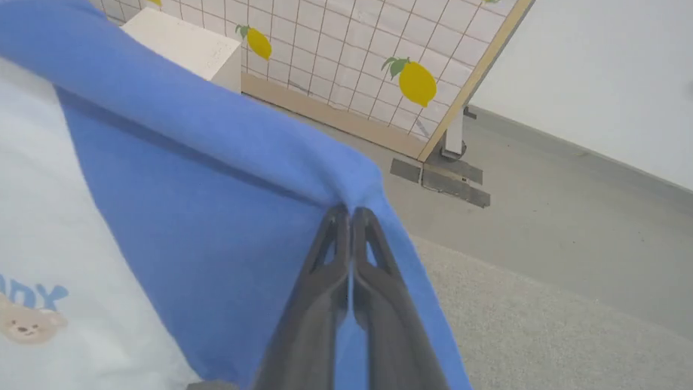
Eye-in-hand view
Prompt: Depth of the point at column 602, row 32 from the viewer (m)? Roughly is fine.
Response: Depth: 0.74m.

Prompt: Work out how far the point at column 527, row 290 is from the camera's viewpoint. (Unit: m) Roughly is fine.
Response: Its depth is about 0.37m.

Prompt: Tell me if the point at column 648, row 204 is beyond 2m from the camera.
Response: no

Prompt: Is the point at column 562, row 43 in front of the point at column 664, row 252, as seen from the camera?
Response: yes

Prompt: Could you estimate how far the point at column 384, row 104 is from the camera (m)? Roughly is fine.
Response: That's 0.79m.

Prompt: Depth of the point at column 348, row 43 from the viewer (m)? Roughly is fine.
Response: It's about 0.70m away.

